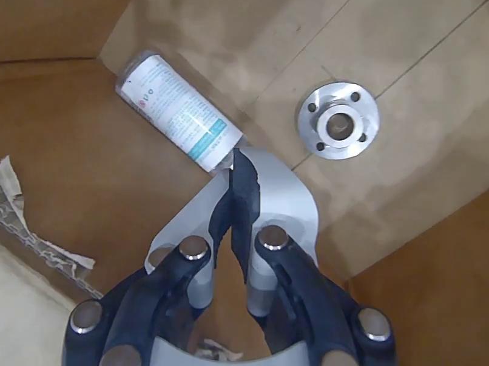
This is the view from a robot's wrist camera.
Q1. Can the hand, opened 9.5 centimetres, get around the round metal flange at <337, 122>? True or false?
A1. true

